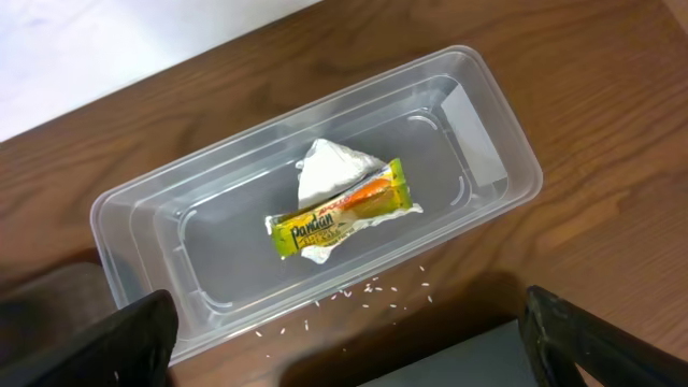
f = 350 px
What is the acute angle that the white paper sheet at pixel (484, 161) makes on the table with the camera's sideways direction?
59 degrees

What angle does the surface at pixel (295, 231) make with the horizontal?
12 degrees

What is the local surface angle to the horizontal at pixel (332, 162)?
18 degrees

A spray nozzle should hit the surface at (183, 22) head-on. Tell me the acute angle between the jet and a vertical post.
89 degrees

